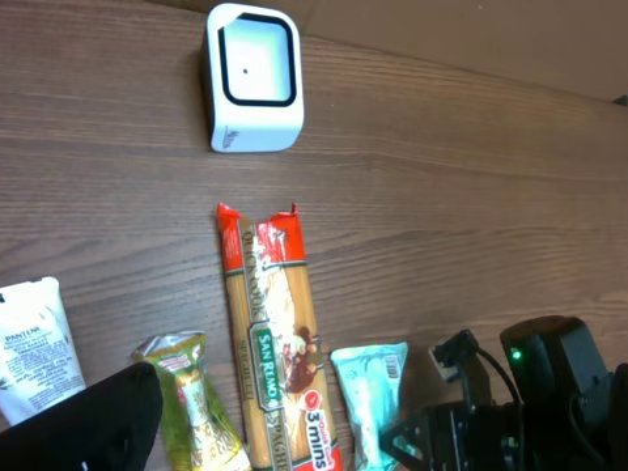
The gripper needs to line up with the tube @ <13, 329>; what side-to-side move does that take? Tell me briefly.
Measured left/right from the fingertips, the tube @ <13, 329> sits 26.8cm left.
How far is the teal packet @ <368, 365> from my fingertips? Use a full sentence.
The straight-line distance between the gripper tips and the teal packet @ <368, 365> is 37.0cm.
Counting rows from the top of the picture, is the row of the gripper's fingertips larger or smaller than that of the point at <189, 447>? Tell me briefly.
The row number is smaller for the gripper's fingertips.
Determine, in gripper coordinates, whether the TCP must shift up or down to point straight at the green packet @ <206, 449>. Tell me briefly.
The gripper should go down.
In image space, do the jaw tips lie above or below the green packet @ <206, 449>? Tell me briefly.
In the picture, the jaw tips are above the green packet @ <206, 449>.
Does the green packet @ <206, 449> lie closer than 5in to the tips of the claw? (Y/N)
N.
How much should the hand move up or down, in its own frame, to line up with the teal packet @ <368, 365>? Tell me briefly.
Move the gripper 24.9cm down.
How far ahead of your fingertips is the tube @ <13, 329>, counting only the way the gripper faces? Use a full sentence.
Looking down the gripper's axis, the fingertips are behind the tube @ <13, 329> by 17.8cm.
